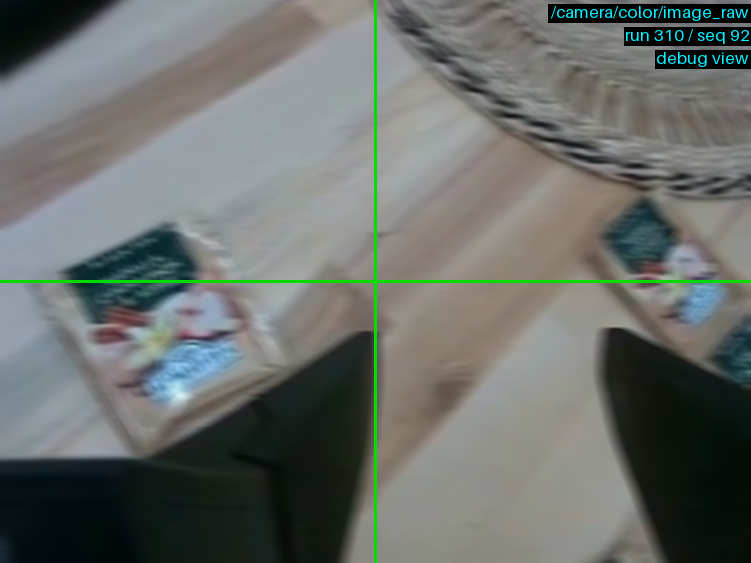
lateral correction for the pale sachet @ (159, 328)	left
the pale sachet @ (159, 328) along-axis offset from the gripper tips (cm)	9.3
